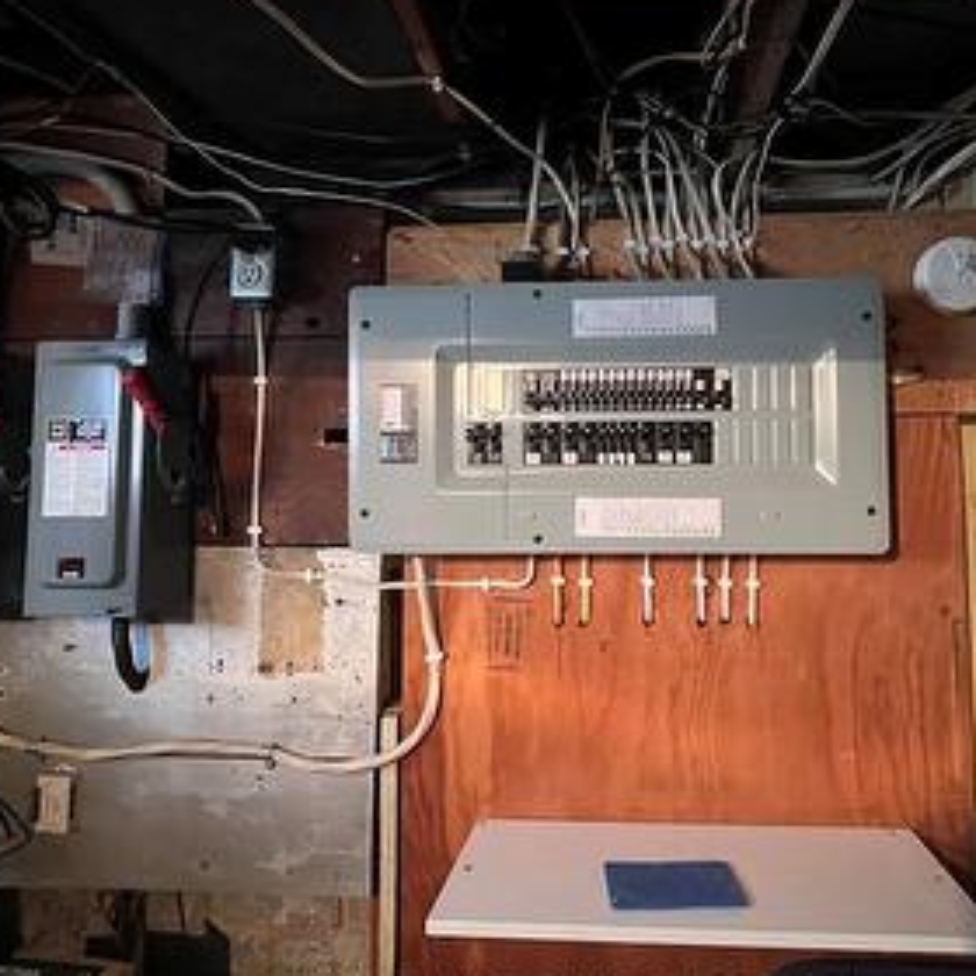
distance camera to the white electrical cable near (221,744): 5.2 ft.
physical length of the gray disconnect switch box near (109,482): 1.2 ft.
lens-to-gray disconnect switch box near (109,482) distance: 4.8 ft.
